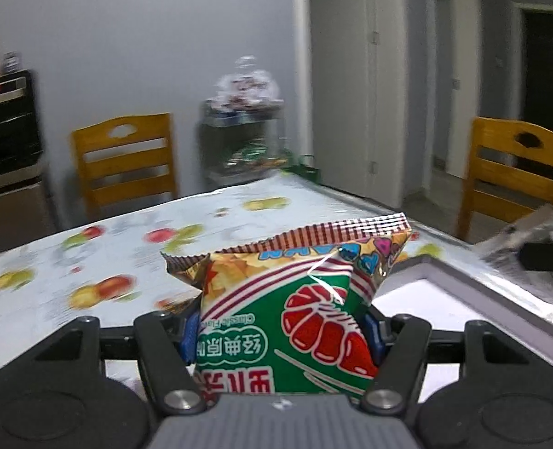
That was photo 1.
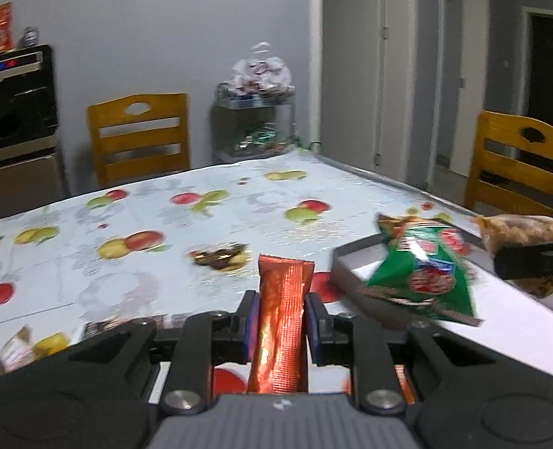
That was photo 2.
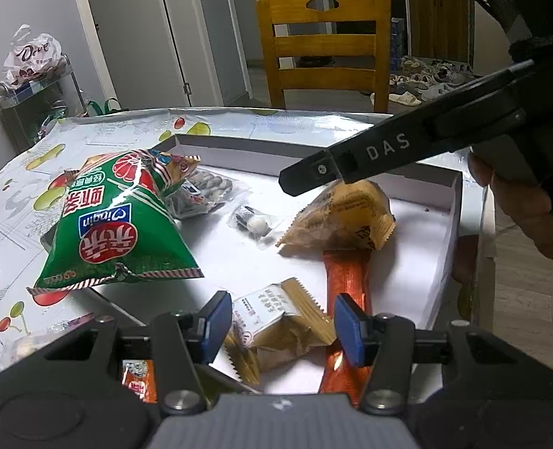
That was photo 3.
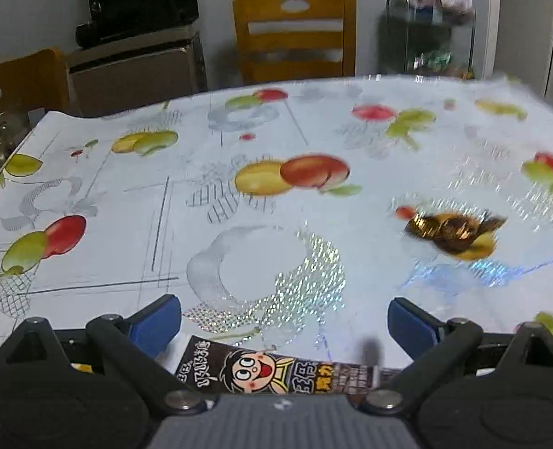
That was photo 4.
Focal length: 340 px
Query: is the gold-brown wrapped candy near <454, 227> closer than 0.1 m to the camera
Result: no
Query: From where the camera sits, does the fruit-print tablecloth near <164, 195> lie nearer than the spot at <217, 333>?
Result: no
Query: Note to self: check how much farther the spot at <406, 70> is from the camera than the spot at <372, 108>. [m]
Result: about 0.77 m
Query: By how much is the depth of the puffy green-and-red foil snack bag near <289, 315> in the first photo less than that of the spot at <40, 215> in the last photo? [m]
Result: 0.17 m
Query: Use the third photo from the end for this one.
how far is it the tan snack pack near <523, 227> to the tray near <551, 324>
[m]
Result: about 0.23 m
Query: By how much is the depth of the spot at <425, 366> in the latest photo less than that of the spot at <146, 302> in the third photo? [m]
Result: 0.16 m
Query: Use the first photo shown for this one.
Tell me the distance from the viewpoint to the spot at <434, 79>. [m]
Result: about 2.35 m
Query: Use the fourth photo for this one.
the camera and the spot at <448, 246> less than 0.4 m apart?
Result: yes
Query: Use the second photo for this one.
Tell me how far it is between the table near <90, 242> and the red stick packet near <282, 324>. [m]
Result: about 0.45 m
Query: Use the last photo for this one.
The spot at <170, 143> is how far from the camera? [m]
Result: about 0.37 m
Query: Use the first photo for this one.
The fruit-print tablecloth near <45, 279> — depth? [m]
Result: about 0.46 m
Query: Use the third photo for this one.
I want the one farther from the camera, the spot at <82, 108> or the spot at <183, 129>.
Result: the spot at <82, 108>
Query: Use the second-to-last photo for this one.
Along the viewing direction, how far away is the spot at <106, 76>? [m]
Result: about 1.54 m
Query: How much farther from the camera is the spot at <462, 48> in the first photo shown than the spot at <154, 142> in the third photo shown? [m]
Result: 2.24 m
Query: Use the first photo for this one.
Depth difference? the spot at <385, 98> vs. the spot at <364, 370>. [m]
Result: about 2.24 m
